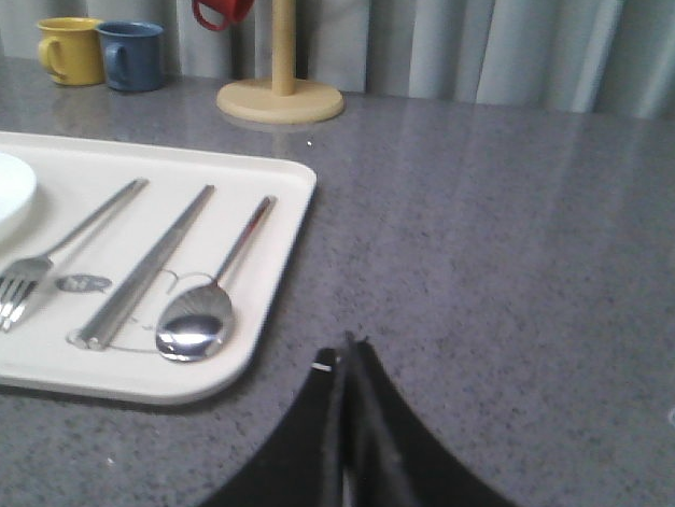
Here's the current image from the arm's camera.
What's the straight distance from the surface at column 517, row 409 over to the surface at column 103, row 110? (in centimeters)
51.5
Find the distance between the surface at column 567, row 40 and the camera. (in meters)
0.639
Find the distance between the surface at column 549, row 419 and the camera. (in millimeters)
247
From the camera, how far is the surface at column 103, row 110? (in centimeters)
57.0
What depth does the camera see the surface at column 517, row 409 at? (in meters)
0.251
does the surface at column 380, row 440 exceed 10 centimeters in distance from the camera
no
